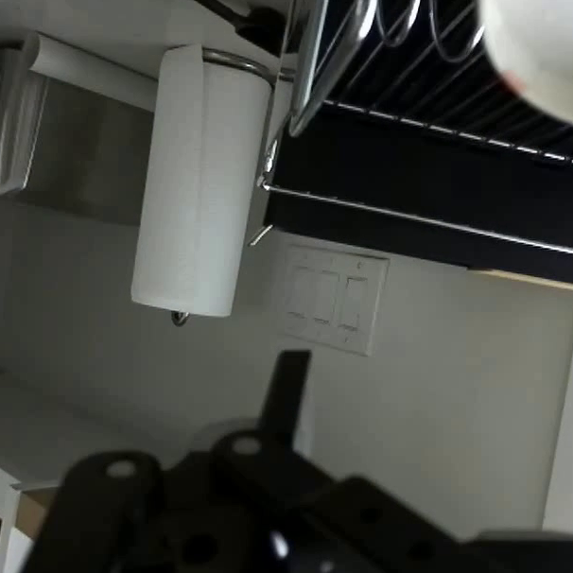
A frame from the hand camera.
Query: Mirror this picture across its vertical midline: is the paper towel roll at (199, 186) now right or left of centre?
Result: Right
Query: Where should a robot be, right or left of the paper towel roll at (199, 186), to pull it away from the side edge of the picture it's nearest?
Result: Right
